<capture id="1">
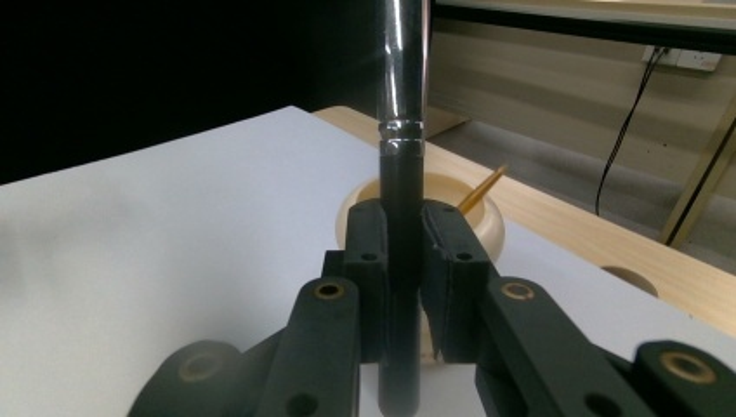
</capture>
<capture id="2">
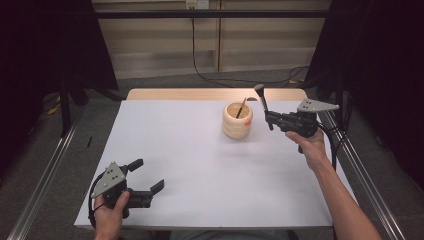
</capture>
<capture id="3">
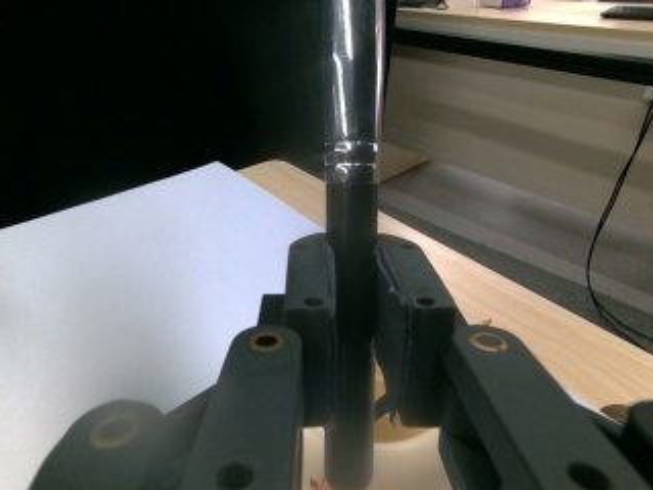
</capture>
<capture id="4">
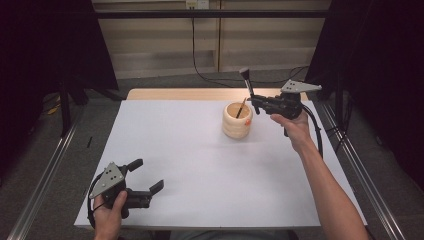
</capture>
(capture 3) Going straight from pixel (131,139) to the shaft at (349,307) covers 105.9 cm.
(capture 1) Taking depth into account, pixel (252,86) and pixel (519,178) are 121.9 cm apart.
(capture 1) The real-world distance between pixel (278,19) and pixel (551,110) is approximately 100.8 cm.
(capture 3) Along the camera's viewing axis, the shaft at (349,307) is 9.3 cm out.
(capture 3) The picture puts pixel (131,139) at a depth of 101.2 cm.
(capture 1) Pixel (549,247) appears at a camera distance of 33.8 cm.
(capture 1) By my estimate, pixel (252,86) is 105.8 cm from the camera.
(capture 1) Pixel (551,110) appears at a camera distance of 139.8 cm.
